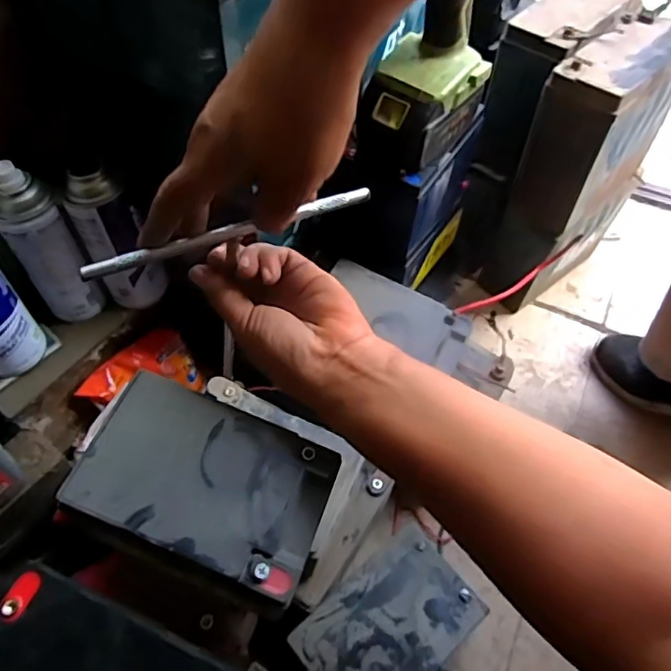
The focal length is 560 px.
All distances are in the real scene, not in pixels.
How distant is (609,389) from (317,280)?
50.8cm

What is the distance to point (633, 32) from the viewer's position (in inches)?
22.39

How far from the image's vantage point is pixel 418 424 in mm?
312

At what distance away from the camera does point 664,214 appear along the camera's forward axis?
3.011 ft

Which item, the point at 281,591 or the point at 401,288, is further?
the point at 401,288

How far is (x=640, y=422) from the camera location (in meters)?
0.695

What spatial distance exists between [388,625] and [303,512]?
202 mm

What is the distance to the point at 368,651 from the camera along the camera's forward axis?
0.468 m

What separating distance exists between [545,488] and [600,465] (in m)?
0.032

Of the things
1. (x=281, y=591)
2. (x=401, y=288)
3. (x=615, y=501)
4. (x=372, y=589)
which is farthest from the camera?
(x=401, y=288)

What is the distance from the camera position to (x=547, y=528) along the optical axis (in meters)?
0.270

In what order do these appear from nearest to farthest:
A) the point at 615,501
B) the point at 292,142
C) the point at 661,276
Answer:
the point at 292,142 → the point at 615,501 → the point at 661,276

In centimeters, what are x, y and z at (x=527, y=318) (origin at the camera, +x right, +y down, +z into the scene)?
(26.4, -2.4, 78.8)

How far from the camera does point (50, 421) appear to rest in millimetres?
598

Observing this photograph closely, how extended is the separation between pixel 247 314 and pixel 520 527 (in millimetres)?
198

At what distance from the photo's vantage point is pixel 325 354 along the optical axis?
0.343m

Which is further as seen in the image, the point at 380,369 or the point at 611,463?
the point at 380,369

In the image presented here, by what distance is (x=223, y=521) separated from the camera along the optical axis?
331 mm

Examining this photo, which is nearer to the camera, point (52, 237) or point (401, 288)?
point (52, 237)

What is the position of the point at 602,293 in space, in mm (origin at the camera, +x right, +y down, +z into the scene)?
(386, -62, 832)

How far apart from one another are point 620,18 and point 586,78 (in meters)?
0.131

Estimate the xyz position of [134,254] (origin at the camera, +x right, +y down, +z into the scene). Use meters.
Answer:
(-0.114, -0.046, 0.313)

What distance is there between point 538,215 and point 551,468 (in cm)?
43.8
